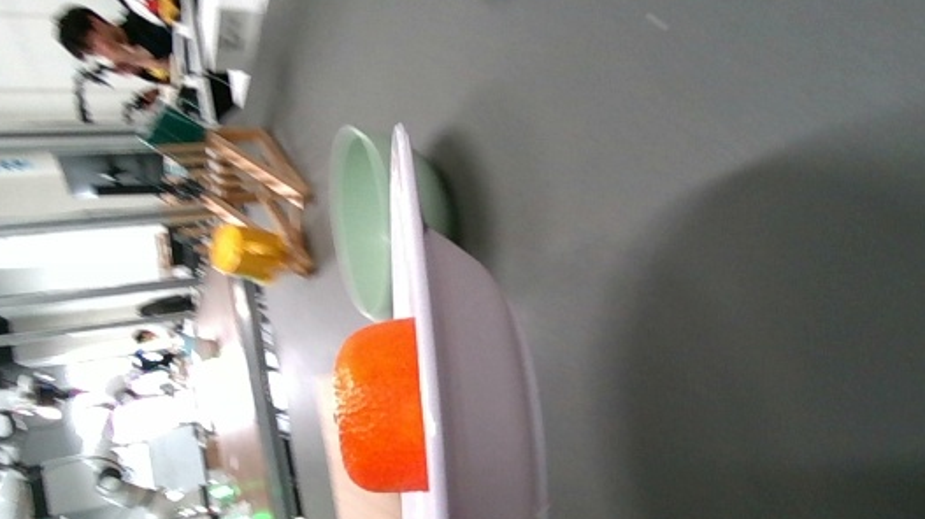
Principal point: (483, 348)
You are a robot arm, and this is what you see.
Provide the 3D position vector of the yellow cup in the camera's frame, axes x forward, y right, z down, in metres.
[0.877, -0.309, -0.122]
